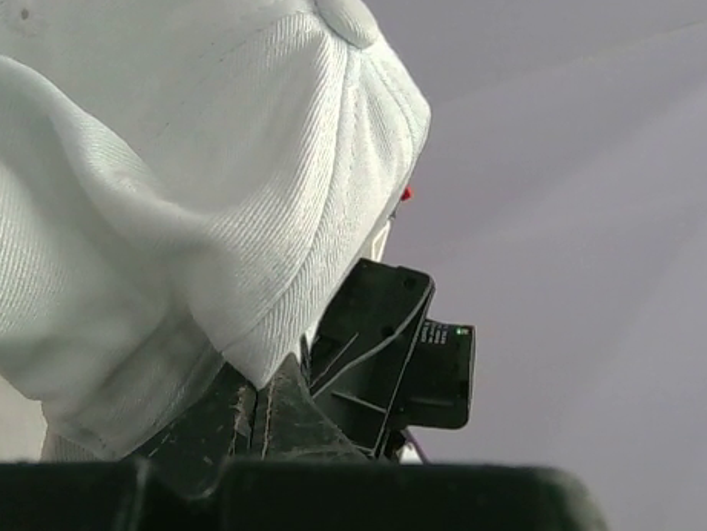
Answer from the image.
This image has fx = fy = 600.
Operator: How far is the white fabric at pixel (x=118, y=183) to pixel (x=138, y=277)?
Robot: 1.9cm.
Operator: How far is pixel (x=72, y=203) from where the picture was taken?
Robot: 11.1cm.
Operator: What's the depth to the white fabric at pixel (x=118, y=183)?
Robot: 10.8cm.
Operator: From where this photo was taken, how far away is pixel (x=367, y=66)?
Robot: 12.9cm.
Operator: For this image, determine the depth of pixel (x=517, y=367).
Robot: 90.4cm.
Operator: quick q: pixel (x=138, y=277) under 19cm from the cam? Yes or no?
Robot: Yes.
